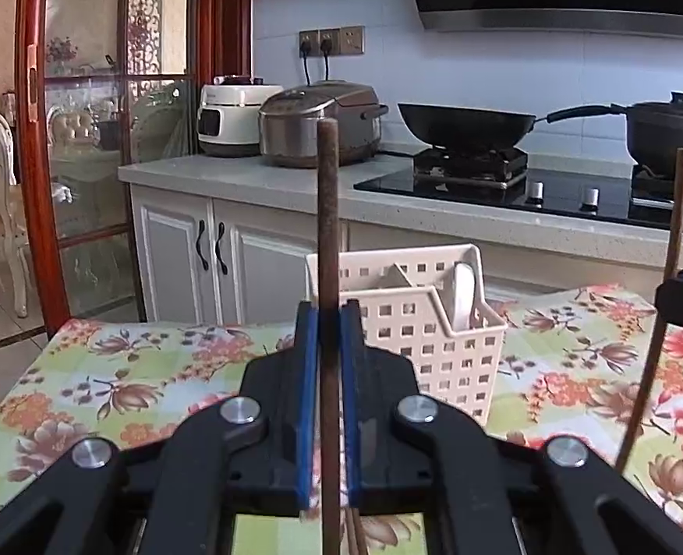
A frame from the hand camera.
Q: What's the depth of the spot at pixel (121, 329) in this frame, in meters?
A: Around 0.56 m.
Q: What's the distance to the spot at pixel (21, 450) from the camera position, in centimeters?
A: It's roughly 34 cm from the lens.
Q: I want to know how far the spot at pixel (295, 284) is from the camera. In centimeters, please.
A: It's roughly 103 cm from the lens.
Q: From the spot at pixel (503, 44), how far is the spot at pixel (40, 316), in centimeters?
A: Around 230 cm.
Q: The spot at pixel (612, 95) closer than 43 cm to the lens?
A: no
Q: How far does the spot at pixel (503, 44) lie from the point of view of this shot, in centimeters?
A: Maybe 114 cm.
